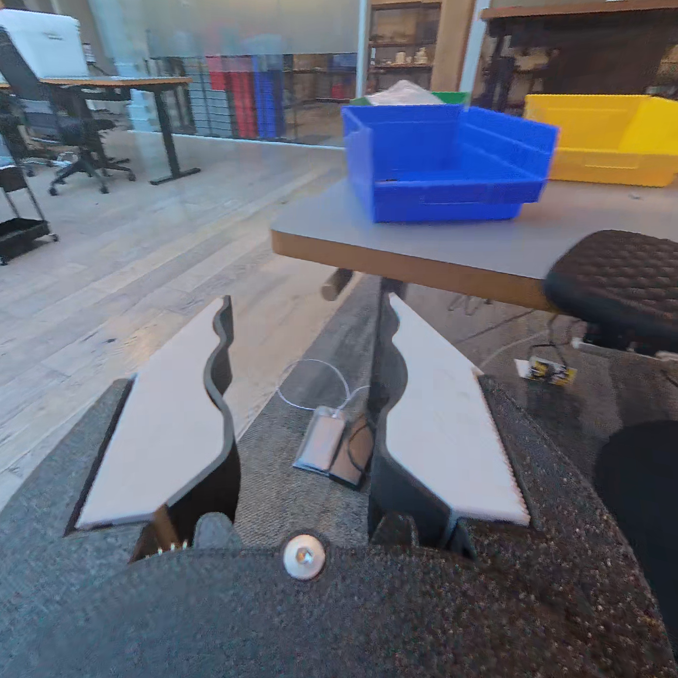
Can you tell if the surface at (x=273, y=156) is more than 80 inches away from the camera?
yes
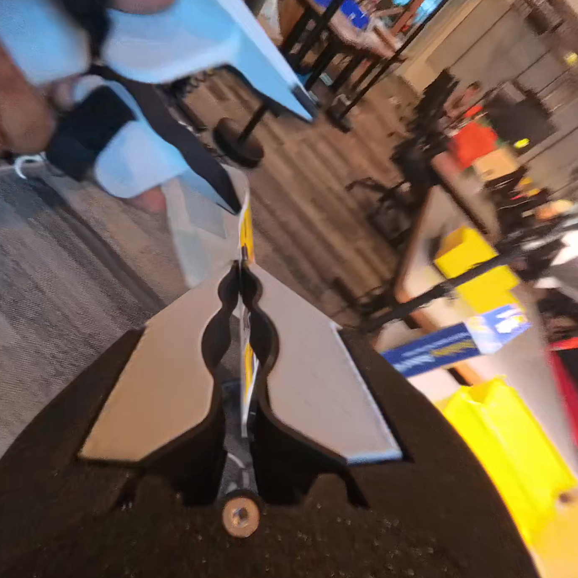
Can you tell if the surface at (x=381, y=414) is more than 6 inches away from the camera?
no
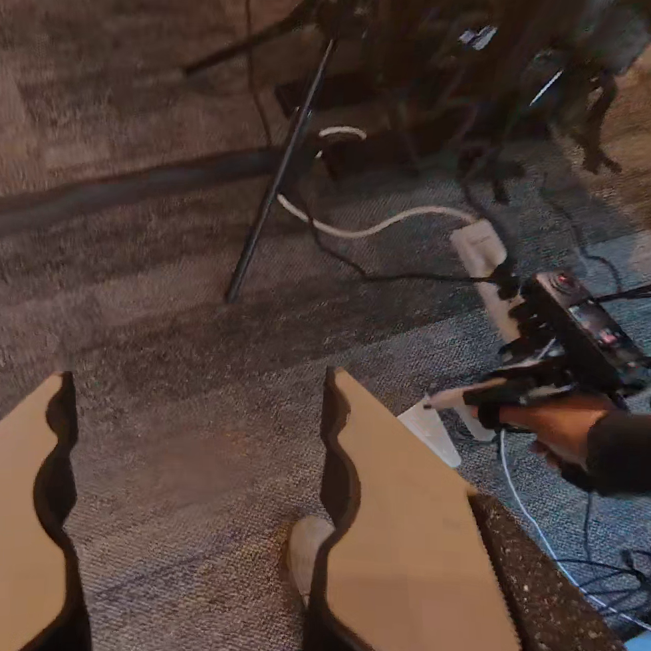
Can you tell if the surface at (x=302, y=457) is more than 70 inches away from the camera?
no
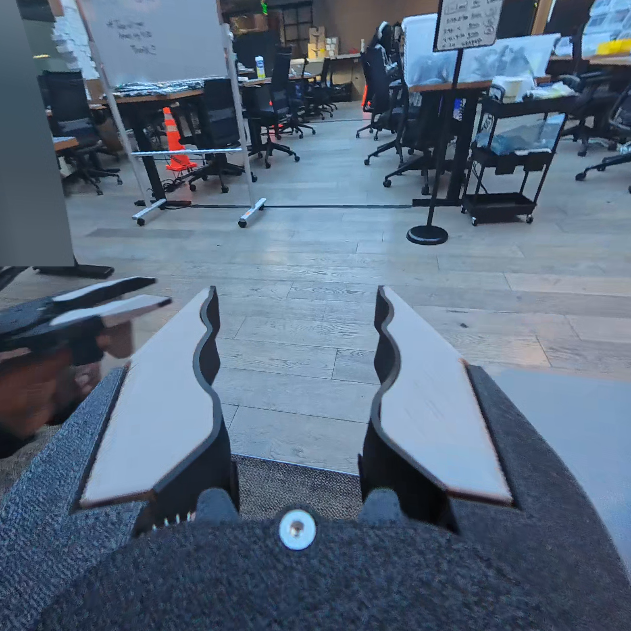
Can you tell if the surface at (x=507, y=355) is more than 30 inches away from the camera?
yes
